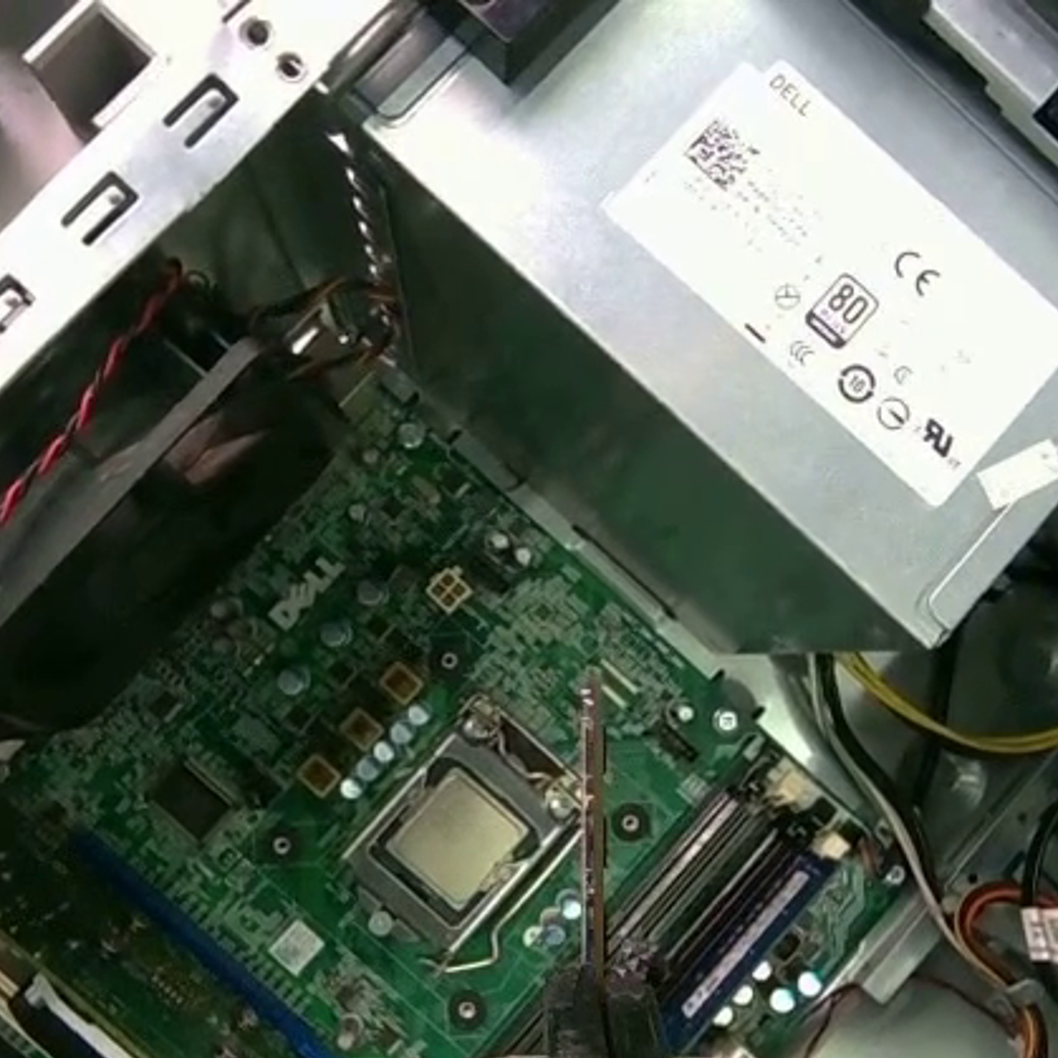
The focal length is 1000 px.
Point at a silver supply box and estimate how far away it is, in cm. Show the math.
Location: (746, 279)
Opposite edges: (516, 84), (1032, 534)
Size in the image = √((1032 - 516)² + (534 - 84)²) = 685 px
True size ≈ 11.9 cm
Depth = focal length × true size / size in the image = 1000 × 11.9 / 685 = 17.4 cm
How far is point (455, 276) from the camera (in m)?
0.198
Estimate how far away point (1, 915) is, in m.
0.228
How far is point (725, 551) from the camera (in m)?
0.216
